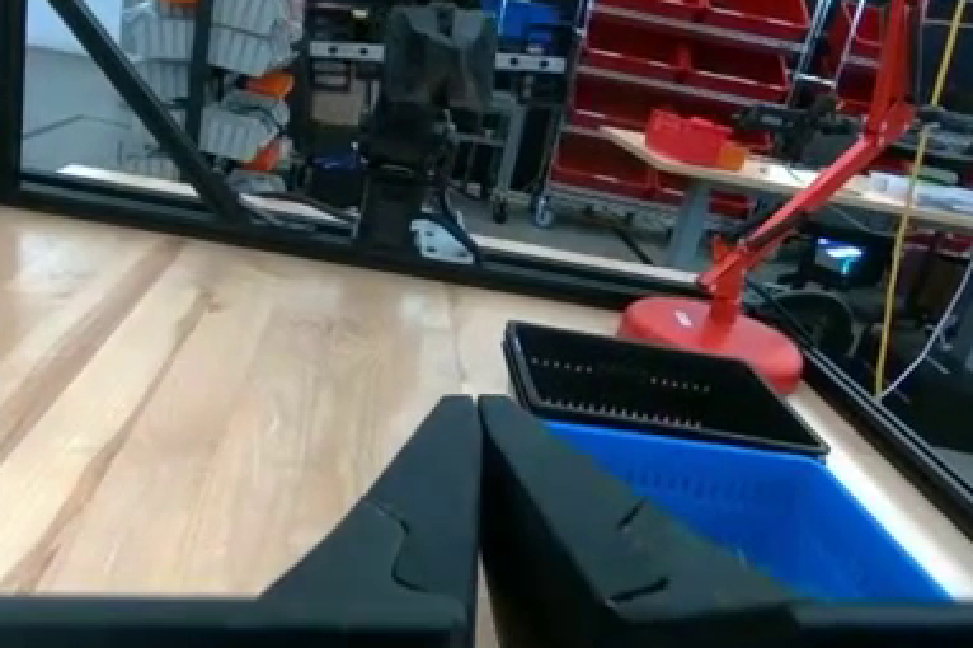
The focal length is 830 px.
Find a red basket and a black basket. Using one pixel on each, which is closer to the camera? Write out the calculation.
Red basket: at (753, 3), depth ~ 355.5 cm
Black basket: at (600, 382), depth ~ 50.2 cm
Depths: 50.2 < 355.5
Closer to the camera: black basket
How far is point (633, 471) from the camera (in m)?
0.37
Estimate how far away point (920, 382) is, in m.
2.54
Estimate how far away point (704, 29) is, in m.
3.49
